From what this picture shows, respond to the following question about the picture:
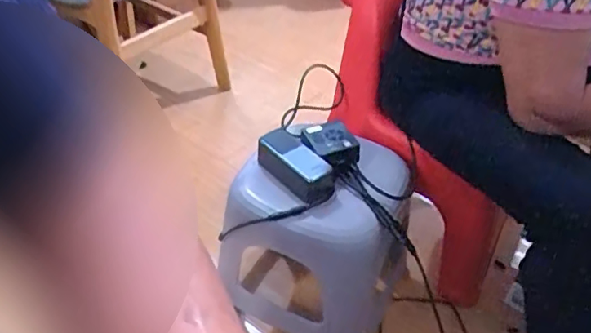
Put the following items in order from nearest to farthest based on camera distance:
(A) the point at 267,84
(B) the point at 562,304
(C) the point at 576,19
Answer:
(C) the point at 576,19 < (B) the point at 562,304 < (A) the point at 267,84

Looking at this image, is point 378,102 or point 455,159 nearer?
point 455,159

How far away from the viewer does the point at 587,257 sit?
941 mm

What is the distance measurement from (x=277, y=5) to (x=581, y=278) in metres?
1.688

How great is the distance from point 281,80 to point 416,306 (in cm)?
93.1

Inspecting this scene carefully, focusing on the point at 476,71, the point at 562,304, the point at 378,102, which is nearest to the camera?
the point at 476,71

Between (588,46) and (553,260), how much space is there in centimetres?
41.5

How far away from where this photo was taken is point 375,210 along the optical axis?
0.901 m

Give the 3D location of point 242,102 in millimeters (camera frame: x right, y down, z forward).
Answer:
(-179, -215, 1853)

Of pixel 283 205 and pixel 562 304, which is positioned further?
pixel 562 304

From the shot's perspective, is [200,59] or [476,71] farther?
[200,59]

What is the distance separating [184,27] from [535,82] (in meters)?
1.210

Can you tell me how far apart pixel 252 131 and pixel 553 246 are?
900mm

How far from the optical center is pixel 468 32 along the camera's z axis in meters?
0.874

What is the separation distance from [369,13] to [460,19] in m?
0.342

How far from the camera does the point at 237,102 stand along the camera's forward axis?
186.5 centimetres

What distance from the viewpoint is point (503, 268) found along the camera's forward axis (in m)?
1.190

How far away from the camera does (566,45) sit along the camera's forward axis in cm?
76.8

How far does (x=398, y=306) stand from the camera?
1082 mm

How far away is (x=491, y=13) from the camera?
816mm

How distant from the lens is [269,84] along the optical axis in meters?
1.802

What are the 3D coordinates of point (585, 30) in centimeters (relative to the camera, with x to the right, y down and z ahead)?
(38.5, -18.0, 73.4)

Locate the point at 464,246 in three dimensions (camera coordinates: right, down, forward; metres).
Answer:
(0.321, 0.152, 1.048)
